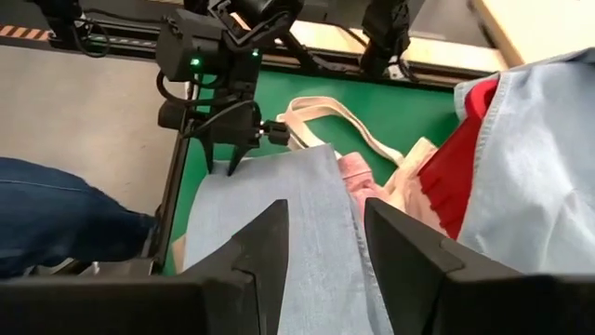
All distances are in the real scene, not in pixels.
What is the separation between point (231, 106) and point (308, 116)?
238 millimetres

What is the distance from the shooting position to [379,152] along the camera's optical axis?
561 millimetres

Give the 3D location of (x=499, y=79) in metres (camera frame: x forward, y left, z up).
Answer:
(0.380, -0.257, 0.113)

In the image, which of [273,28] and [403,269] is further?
[273,28]

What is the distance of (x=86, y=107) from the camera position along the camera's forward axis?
1.470 meters

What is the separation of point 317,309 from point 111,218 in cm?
46.5

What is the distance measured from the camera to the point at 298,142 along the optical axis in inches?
21.10

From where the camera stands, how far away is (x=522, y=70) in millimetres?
398

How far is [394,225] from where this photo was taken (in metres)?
0.086

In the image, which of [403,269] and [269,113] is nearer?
[403,269]

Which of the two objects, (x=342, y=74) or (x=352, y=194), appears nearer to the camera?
(x=352, y=194)

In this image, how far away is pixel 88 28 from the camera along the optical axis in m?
0.569

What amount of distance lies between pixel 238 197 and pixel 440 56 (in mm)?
630

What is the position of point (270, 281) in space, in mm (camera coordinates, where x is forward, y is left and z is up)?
(81, 7, -30)

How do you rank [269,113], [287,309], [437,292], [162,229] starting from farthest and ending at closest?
[269,113], [162,229], [287,309], [437,292]

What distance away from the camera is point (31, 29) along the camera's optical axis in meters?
1.661

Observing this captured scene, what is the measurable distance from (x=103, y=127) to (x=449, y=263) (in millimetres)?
1675

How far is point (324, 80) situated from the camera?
64.4 cm

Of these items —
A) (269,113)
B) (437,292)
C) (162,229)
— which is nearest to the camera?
(437,292)

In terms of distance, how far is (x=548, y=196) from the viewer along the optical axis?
286 mm

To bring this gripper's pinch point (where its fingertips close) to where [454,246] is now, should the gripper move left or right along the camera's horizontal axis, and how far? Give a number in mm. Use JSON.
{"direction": "right", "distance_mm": 28}

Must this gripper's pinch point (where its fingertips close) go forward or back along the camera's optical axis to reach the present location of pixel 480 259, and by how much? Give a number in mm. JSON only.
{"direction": "back", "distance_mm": 42}

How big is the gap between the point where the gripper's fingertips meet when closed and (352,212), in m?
0.289

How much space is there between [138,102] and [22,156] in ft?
1.740

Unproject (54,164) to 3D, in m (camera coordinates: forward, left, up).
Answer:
(1.298, 1.050, 0.020)

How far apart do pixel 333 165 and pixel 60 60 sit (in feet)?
6.037

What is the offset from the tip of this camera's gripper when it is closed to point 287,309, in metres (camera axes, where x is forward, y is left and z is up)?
(0.212, 0.020, -0.131)
